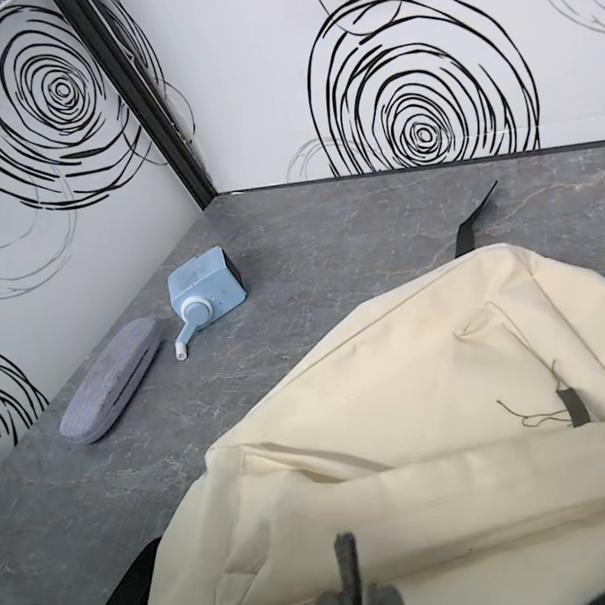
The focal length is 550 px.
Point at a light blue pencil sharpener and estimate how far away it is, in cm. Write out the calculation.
Position in the image: (205, 283)
Opposite edges: (171, 275), (215, 319)
Size in the image = √((215 - 171)² + (319 - 275)²) = 62 px
Physical size ≈ 7.5 cm
Depth = focal length × physical size / size in the image = 550 × 7.5 / 62 = 66.5 cm
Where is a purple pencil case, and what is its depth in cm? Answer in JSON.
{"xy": [113, 379], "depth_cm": 61.5}
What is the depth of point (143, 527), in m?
0.495
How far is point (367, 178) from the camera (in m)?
0.745
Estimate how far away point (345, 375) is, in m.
0.413
